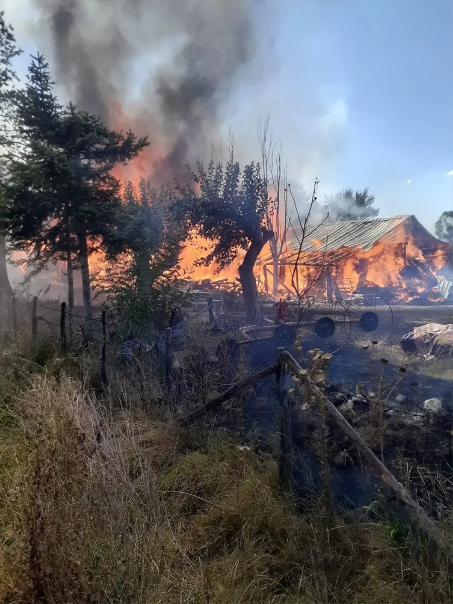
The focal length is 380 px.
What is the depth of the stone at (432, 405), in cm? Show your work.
Opposite edges: (423, 405), (442, 405)
True span ≈ 29.8 cm
Span in the image = 442 - 423 = 19 px
Depth = focal length * true span / span in the image = 380 * 29.8 / 19 = 596.0 cm
